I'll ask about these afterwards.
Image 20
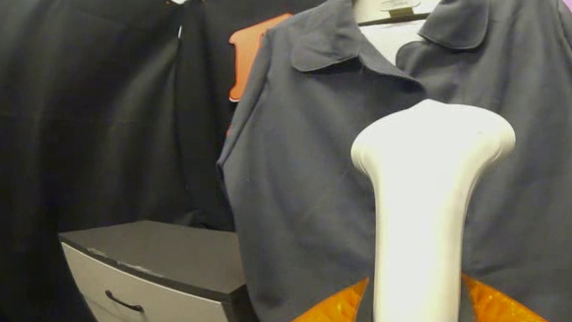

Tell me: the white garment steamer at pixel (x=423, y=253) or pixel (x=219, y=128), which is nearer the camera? The white garment steamer at pixel (x=423, y=253)
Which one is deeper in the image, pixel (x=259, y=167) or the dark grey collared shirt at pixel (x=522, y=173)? Pixel (x=259, y=167)
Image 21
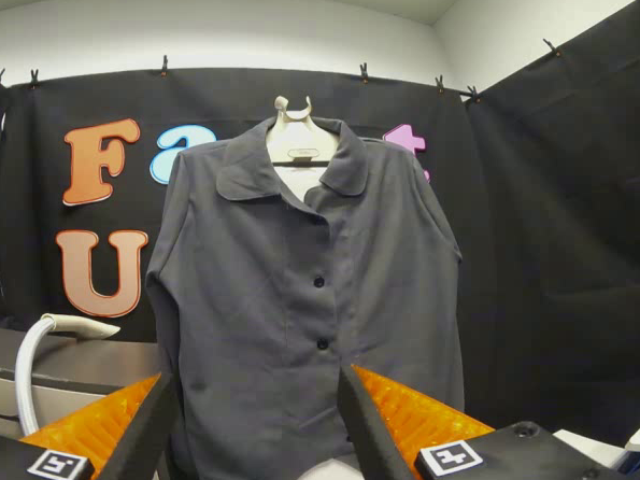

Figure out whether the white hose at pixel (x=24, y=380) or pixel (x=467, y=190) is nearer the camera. The white hose at pixel (x=24, y=380)
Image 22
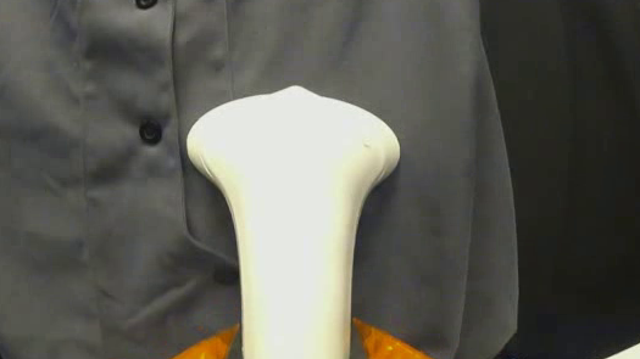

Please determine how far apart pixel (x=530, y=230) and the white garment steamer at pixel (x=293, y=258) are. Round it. 103 centimetres
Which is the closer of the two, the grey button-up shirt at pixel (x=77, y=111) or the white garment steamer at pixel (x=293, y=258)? The white garment steamer
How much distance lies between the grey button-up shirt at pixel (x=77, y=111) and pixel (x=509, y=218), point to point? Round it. 32 centimetres
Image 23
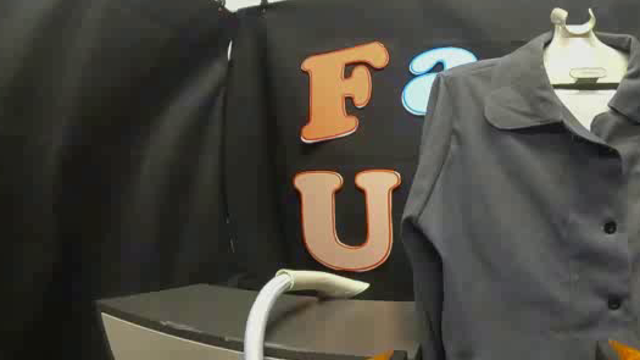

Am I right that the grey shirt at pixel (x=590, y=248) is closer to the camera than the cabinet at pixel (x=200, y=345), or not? Yes
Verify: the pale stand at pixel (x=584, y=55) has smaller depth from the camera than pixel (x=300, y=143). Yes
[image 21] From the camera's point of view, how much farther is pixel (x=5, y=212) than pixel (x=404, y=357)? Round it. 38 centimetres
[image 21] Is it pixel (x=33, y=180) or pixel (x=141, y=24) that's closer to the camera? Pixel (x=33, y=180)
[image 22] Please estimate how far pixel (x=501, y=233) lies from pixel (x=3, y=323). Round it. 39 centimetres
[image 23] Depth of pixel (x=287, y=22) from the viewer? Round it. 136 centimetres
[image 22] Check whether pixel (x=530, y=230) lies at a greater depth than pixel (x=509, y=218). Yes
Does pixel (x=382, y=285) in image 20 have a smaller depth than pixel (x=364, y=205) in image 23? Yes
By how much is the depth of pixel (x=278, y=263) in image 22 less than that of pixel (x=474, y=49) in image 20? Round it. 15 centimetres
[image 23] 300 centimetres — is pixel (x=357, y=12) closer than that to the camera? Yes
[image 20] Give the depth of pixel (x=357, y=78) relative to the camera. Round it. 33 centimetres
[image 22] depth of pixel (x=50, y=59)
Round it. 21 centimetres
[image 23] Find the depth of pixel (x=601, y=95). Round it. 39 centimetres
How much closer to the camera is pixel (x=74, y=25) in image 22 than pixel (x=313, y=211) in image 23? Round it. 101 centimetres
